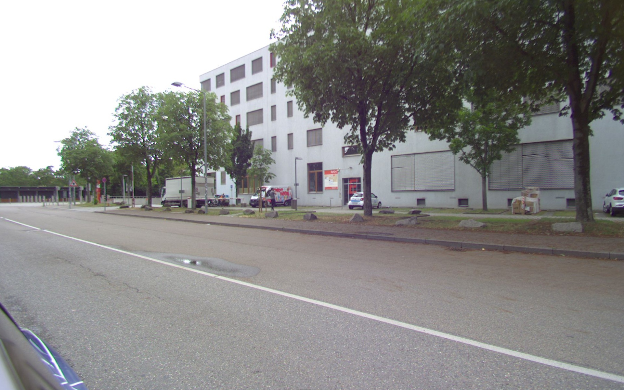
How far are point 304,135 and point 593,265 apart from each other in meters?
33.7

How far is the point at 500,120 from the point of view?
23716 mm

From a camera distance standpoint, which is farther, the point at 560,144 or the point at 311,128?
the point at 311,128

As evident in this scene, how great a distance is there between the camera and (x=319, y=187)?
40.3m

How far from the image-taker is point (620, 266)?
616 centimetres

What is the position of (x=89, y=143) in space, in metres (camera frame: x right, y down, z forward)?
(-28.58, -6.39, 42.49)

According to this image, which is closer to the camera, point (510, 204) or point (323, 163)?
point (510, 204)

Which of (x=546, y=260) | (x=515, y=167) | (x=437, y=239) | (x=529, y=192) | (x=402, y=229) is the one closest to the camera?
(x=546, y=260)

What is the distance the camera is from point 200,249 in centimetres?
936

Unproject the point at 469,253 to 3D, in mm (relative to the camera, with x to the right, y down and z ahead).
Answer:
(3955, 1420, 7891)

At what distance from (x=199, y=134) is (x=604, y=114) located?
2392 centimetres

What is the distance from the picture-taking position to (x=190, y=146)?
2476 cm

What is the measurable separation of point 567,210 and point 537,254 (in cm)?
1939

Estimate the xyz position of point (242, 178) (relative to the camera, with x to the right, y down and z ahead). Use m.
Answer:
(-9.16, -2.16, 46.20)

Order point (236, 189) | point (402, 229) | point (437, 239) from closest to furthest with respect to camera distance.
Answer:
point (437, 239) → point (402, 229) → point (236, 189)

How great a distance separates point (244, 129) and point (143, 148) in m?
16.4

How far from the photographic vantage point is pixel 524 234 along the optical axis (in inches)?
384

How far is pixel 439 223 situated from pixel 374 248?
5.02m

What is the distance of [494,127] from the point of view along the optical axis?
2133 cm

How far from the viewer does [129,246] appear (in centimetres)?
1017

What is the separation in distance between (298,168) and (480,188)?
789 inches

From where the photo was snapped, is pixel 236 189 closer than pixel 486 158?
No

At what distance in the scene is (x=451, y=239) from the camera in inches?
364
